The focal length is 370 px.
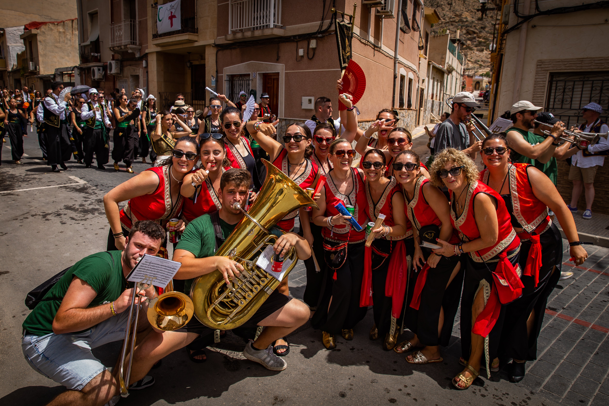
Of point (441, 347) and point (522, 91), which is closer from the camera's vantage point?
point (441, 347)

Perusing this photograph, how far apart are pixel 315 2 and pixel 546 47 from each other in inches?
283

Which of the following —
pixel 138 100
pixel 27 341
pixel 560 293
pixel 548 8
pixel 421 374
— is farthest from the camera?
pixel 138 100

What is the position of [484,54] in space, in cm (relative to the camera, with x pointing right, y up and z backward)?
(2575, 2114, -5350)

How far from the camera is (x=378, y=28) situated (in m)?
14.2

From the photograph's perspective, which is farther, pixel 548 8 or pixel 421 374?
pixel 548 8

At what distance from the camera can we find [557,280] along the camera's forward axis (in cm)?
295

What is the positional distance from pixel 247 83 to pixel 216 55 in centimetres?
202

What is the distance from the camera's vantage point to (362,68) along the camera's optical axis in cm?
1344

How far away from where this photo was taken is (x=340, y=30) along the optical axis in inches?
260

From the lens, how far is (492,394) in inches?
107

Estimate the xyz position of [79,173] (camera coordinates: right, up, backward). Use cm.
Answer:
(-567, 73, -945)

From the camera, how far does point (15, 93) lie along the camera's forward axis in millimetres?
22250

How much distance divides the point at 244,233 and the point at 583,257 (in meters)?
2.52

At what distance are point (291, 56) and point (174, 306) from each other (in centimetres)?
1208

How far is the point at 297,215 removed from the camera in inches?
254

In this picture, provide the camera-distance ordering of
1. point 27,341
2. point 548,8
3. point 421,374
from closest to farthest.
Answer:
point 27,341 → point 421,374 → point 548,8

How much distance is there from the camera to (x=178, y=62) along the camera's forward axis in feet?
60.8

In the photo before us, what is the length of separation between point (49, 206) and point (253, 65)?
9293mm

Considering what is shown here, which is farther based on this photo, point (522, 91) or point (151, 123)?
point (151, 123)

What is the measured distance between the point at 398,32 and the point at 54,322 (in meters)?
16.6

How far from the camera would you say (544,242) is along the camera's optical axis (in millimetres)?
2955

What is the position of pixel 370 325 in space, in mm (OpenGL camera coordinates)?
(646, -1201, -3674)
